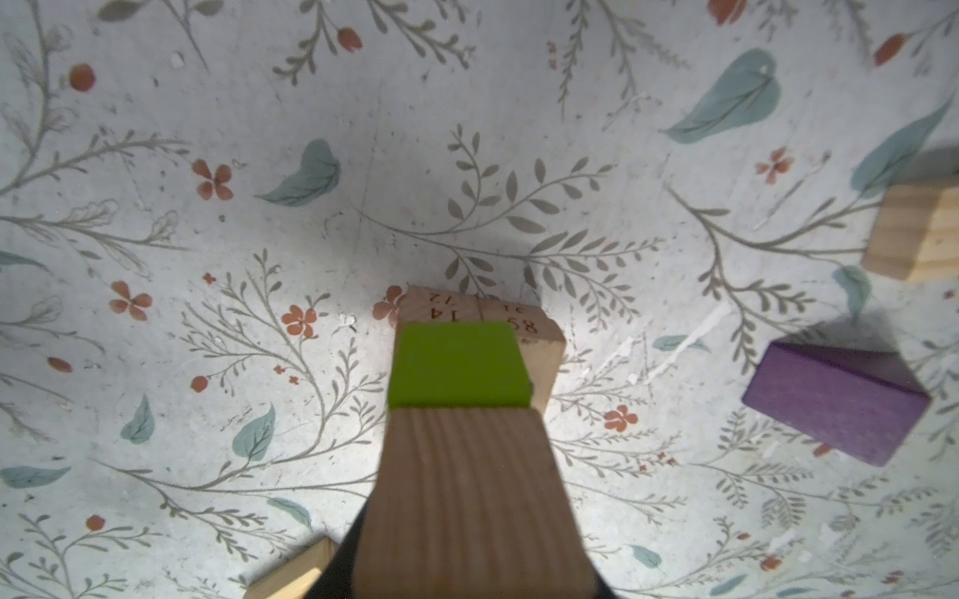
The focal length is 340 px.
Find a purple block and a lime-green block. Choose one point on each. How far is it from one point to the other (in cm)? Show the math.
Purple block: at (850, 396), depth ≈ 12.1 cm
Lime-green block: at (457, 363), depth ≈ 8.0 cm
Offset across the image ≈ 14.3 cm
Depth offset = 12.1 - 8.0 = 4.1 cm
Distance = √(offset across the image² + depth offset²) = √(14.3² + 4.1²) = 14.9 cm
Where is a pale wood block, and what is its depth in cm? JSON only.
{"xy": [297, 572], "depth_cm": 16.0}
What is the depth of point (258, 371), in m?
0.131
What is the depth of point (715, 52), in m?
0.097
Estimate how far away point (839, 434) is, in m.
0.125
